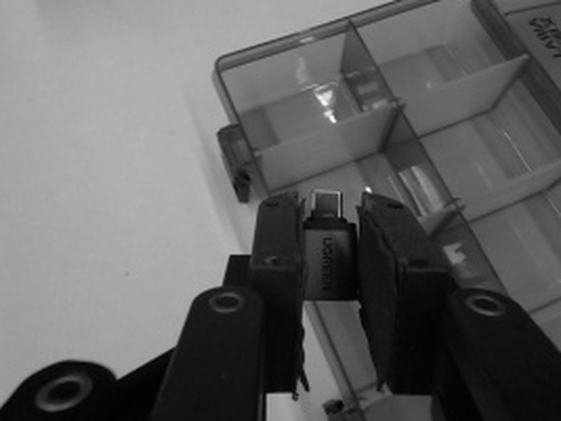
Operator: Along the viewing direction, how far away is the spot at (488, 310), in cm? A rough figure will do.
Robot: about 7 centimeters
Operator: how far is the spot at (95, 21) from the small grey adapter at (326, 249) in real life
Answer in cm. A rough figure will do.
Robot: about 24 centimeters
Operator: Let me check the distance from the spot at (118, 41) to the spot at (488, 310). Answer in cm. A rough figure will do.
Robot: about 25 centimeters
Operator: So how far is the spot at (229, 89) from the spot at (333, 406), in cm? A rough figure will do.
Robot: about 14 centimeters
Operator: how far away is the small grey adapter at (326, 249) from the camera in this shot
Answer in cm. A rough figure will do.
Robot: about 9 centimeters
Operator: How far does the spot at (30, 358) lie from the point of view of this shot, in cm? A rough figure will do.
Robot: about 20 centimeters
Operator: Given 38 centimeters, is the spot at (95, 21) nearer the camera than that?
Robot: yes
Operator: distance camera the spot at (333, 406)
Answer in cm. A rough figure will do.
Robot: about 16 centimeters
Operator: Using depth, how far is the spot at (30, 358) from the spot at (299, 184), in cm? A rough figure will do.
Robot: about 14 centimeters
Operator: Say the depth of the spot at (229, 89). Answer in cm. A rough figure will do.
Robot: about 21 centimeters
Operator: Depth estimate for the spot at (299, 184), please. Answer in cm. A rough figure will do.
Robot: about 22 centimeters
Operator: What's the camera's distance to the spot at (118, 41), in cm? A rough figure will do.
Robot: about 25 centimeters
